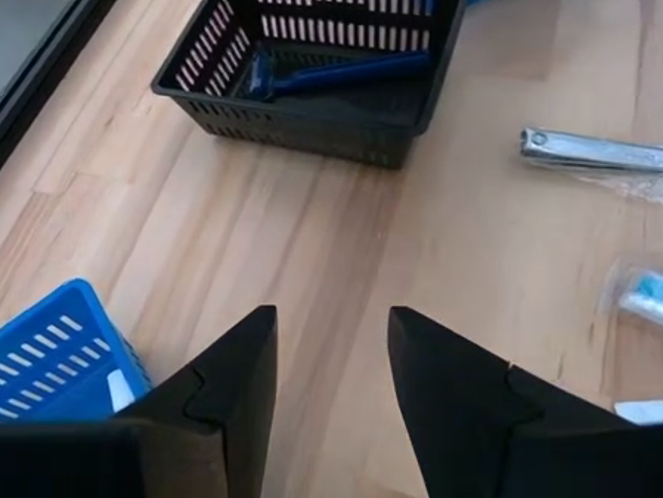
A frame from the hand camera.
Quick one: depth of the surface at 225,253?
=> around 10.5 inches
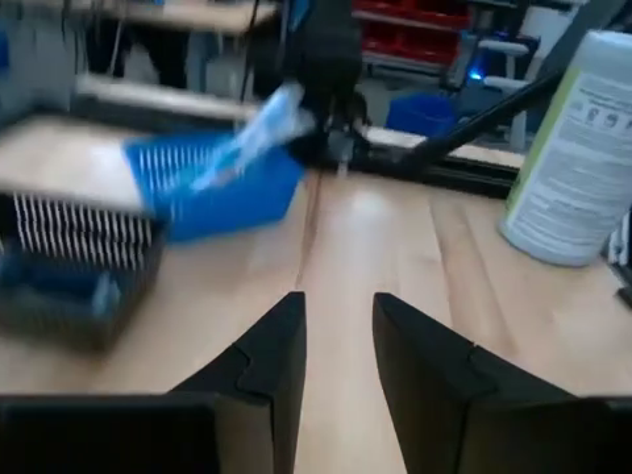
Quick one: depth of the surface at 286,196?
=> around 16.7 inches
